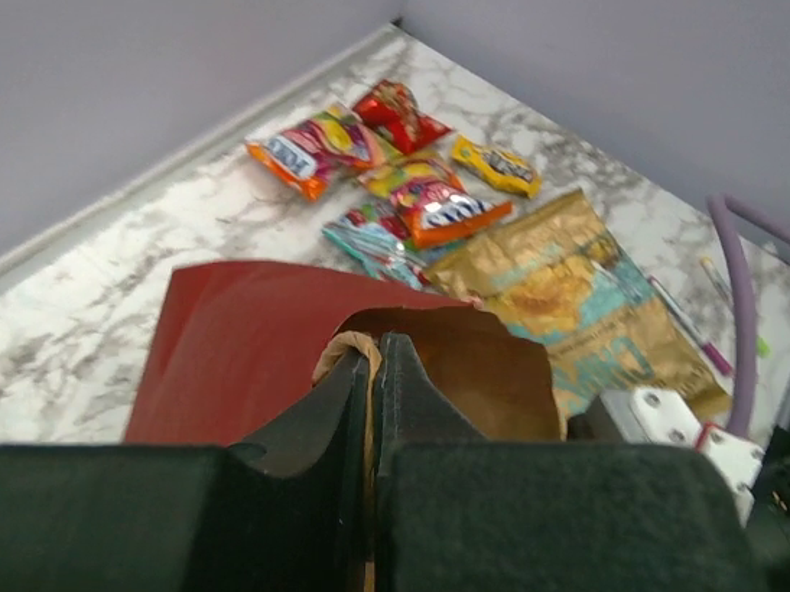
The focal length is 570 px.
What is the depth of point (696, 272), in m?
0.714
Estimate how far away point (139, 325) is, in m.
0.560
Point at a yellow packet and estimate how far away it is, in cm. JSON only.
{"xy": [500, 168], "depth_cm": 73.2}
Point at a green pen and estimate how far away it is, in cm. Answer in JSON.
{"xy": [715, 276], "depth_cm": 71.3}
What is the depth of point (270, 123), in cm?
74.7
